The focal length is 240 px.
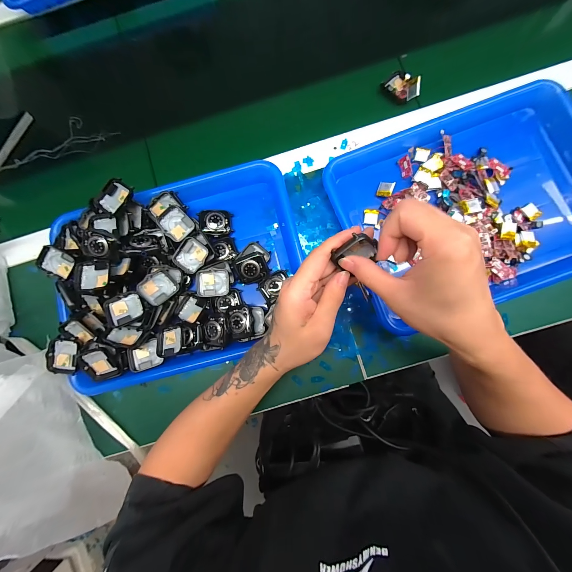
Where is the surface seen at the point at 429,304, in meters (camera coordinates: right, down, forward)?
(0.106, 0.014, 0.177)

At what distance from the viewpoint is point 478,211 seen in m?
0.299

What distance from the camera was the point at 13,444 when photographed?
27.4 centimetres

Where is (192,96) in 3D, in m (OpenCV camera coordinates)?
(-0.206, -0.418, 0.533)

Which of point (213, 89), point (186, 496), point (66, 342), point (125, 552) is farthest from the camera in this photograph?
point (213, 89)

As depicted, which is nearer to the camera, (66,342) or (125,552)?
(125,552)

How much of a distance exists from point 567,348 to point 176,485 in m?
0.742

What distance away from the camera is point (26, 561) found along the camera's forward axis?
94.0 cm

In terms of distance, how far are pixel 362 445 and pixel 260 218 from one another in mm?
367

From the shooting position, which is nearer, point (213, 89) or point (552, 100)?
point (552, 100)

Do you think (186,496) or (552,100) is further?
(552,100)

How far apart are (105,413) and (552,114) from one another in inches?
28.55

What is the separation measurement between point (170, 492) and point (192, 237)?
28.8 cm

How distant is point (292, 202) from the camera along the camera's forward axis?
0.346m

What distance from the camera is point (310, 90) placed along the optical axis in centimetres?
47.1

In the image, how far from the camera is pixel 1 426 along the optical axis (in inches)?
10.11

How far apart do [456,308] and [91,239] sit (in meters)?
0.381

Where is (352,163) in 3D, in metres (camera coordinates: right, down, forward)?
(0.096, -0.179, 0.352)

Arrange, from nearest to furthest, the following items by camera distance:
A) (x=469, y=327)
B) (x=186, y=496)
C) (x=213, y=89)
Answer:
(x=469, y=327) → (x=186, y=496) → (x=213, y=89)

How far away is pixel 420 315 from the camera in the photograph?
185 mm

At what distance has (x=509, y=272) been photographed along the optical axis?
0.307m

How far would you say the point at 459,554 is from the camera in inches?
7.61

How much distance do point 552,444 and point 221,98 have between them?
772 mm
